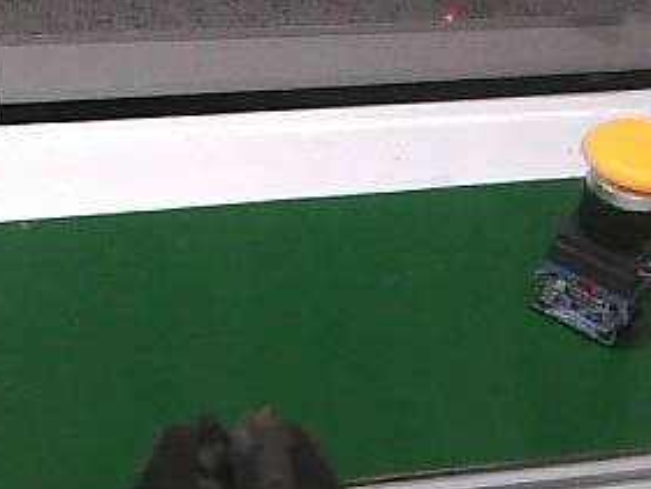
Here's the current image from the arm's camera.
Q: Which of the spot at (209, 228) and the spot at (12, 348) is the camera farther from? Tell me briefly.
A: The spot at (209, 228) is more distant.
Q: What distance is the spot at (59, 235) from the camera at? I need it in centimetres. A rough figure will do. Tell me briefly.
A: The depth is 44 centimeters.
Q: Find the distance between the spot at (642, 237) and the camera. I need it in centimetres. A rough figure will do. Tell me briefly.
A: 40 centimeters or so.
Q: In this picture, how far from the camera is the spot at (114, 68)? I need it in centimetres. A rough figure will do. Tell me briefly.
A: It's roughly 62 centimeters from the lens.
Q: does the spot at (395, 68) exceed 40 centimeters in distance from the camera
A: yes
